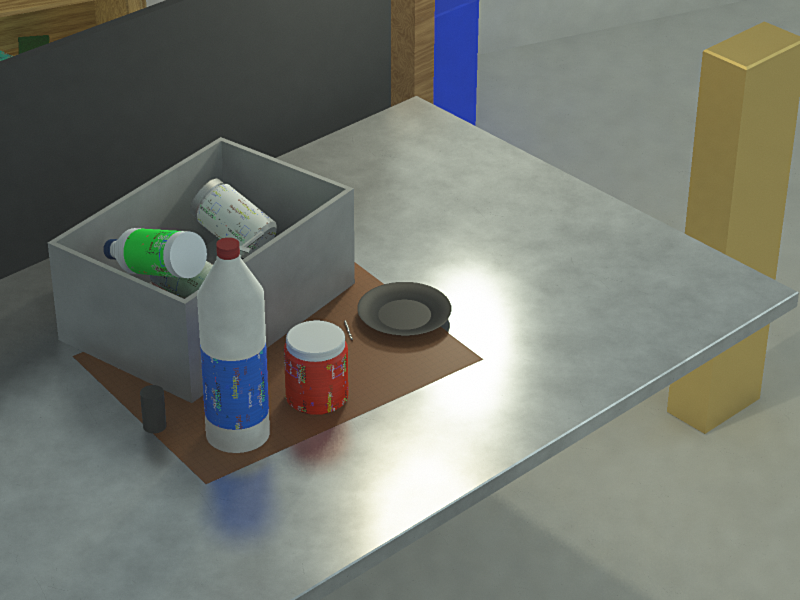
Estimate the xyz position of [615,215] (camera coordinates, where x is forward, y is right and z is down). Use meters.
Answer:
(3.229, 0.350, -0.137)

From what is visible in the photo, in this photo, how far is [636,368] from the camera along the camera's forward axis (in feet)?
9.450

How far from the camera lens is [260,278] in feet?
9.323

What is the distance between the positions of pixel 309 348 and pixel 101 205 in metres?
0.676

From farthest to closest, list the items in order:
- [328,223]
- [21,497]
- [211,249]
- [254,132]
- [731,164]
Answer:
1. [731,164]
2. [254,132]
3. [211,249]
4. [328,223]
5. [21,497]

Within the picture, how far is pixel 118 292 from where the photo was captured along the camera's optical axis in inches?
109.85

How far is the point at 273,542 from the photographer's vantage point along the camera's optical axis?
2.562m

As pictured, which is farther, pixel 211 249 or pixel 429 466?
pixel 211 249

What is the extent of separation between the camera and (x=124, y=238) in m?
2.832

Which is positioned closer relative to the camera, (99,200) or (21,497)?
(21,497)

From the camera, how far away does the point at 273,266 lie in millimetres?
2859

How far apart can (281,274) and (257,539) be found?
1.539ft

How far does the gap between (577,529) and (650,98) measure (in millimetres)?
1825

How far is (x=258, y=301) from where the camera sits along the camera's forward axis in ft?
8.538

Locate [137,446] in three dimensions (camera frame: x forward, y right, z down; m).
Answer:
(2.725, -0.360, 0.201)

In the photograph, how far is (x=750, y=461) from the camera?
13.550 feet

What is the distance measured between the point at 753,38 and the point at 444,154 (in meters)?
0.780
